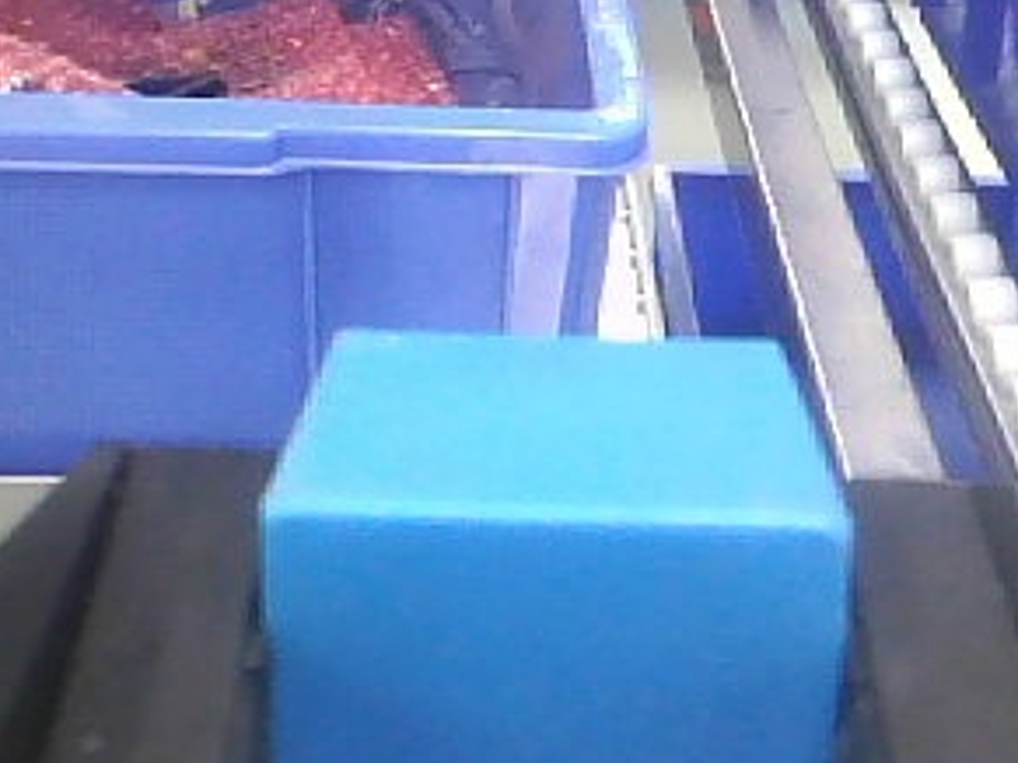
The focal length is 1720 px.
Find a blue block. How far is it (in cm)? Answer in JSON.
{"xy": [554, 558], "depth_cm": 9.6}
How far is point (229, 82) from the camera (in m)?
0.753
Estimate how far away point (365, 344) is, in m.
0.119
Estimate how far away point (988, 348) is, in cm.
75.2
